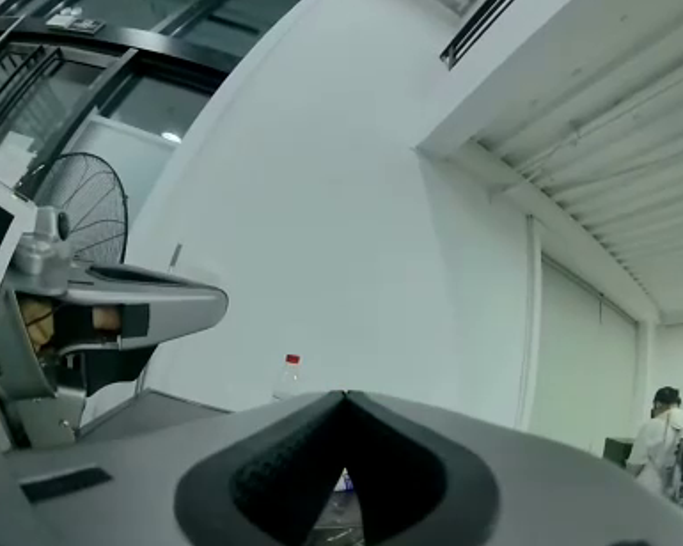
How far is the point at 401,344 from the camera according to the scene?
1.262 meters

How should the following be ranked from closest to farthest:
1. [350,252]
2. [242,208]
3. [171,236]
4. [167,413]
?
1. [167,413]
2. [171,236]
3. [242,208]
4. [350,252]

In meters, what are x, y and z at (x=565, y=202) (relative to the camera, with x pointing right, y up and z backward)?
(1.930, 0.595, -1.848)

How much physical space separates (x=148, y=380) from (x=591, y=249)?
11.446 ft

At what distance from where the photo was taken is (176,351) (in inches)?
36.75

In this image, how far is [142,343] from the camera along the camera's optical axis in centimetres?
11.8

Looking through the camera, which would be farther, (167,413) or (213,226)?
(213,226)

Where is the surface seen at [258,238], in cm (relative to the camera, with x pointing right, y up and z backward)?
(-36.2, 14.9, -112.7)

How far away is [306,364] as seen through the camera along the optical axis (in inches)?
43.15

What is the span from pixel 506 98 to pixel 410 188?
70.7 centimetres

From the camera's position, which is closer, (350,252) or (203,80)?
(350,252)

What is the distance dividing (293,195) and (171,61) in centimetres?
153.6

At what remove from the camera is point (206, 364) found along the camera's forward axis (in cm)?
96.7

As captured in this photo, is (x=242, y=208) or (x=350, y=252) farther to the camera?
(x=350, y=252)

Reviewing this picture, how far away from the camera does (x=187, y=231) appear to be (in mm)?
1026

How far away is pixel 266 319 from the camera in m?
1.080

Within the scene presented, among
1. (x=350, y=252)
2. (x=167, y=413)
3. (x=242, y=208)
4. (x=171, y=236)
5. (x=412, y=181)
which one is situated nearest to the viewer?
(x=167, y=413)

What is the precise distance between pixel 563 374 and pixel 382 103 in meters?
2.701

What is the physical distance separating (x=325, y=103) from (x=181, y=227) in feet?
3.419

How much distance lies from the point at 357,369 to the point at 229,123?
1.337m

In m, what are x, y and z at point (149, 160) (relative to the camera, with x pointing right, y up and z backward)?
(-1.125, 0.647, -1.304)

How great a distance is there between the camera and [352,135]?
54.97 inches

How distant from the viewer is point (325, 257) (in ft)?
3.985
